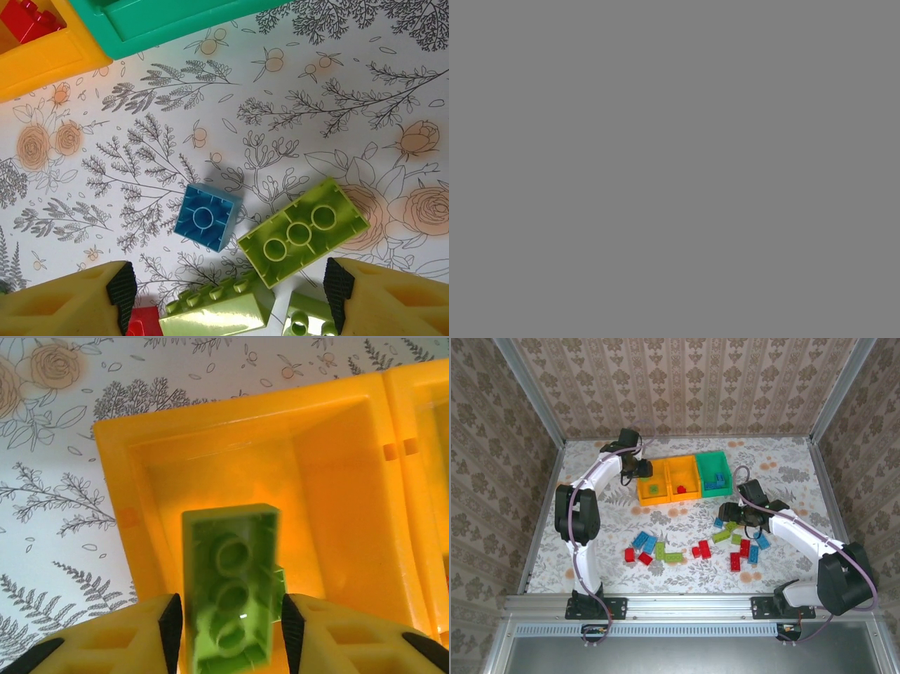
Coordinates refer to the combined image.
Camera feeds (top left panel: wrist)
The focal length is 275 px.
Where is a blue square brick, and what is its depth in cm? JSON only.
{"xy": [205, 216], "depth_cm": 16.9}
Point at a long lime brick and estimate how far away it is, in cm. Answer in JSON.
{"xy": [303, 229], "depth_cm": 15.2}
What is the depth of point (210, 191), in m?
0.17
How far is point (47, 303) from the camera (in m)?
0.07
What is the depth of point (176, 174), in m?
0.19
